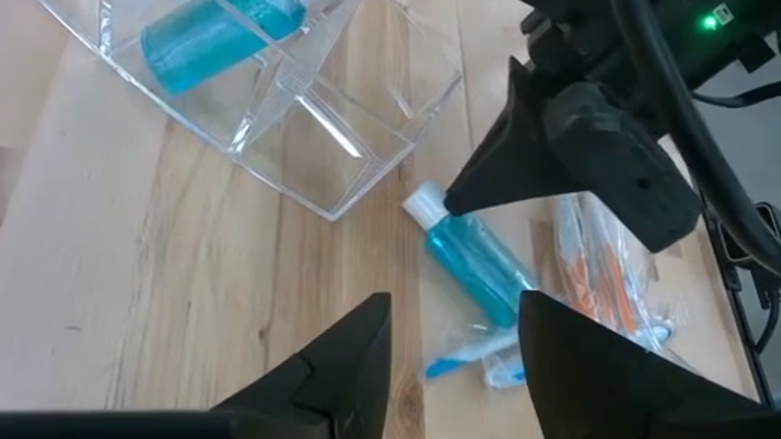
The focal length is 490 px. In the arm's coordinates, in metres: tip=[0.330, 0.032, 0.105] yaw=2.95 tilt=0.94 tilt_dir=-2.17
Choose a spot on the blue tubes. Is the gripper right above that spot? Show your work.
Blue tubes: at (482, 265)
Spot straight below the gripper: (302, 392)
Gap right in the picture ≈ 0.090 m
Gap up in the picture ≈ 0.072 m
Picture right, in the arm's axes = (cos(yaw), sin(yaw)) = (cos(2.95), sin(2.95)) = (-0.982, 0.190)
Picture up, in the arm's axes = (-sin(yaw), cos(yaw)) = (-0.190, -0.982)
Move = gap right * picture right + gap up * picture up = 0.090 * (-0.982, 0.190) + 0.072 * (-0.190, -0.982) = (-0.102, -0.054) m
Goal = tip + move = (0.330, 0.032) + (-0.102, -0.054) = (0.228, -0.022) m
Distance to move = sqrt((-0.102)^2 + (-0.054)^2) = 0.115 m
Lined up (within 0.02 m)? 0.115 >= 0.02, so no
